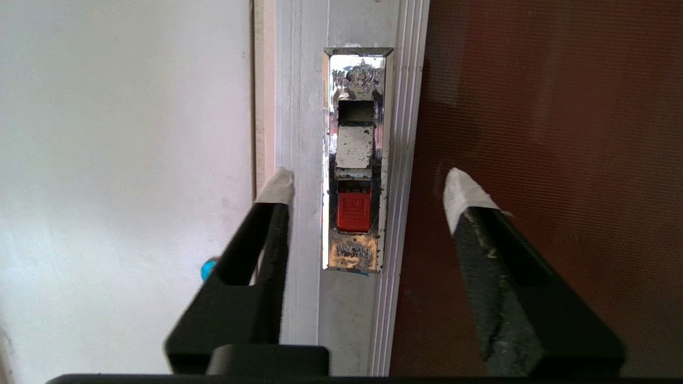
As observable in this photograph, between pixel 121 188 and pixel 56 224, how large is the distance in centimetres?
13.0

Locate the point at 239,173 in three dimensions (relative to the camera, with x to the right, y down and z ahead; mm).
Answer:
(-125, -23, 412)

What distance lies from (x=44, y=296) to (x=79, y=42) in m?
0.385

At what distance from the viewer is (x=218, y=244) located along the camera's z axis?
1.452 feet

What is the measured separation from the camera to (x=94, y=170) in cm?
44.9

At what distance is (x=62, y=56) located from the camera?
41.5 centimetres

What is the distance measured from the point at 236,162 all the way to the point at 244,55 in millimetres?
121

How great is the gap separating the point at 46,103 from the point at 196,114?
0.209 m

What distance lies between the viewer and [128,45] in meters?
0.398

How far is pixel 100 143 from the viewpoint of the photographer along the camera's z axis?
0.437 meters

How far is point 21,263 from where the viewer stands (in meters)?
0.511

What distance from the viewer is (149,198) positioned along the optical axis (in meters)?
0.444

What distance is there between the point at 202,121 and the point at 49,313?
0.413 m

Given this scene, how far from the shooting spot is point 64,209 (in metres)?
0.473

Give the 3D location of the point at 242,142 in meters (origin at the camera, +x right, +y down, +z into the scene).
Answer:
(-0.118, -0.058, 0.402)

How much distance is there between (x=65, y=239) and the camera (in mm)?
486

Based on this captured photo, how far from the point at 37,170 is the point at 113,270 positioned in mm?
169

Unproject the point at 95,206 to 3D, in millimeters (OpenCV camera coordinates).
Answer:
(-336, 19, 462)
